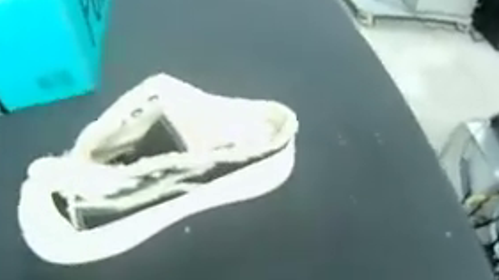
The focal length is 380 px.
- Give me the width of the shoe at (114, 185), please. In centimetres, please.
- 11.7 centimetres
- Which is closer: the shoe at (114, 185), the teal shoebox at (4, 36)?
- The shoe
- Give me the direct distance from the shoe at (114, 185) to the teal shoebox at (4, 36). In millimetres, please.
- 241 millimetres
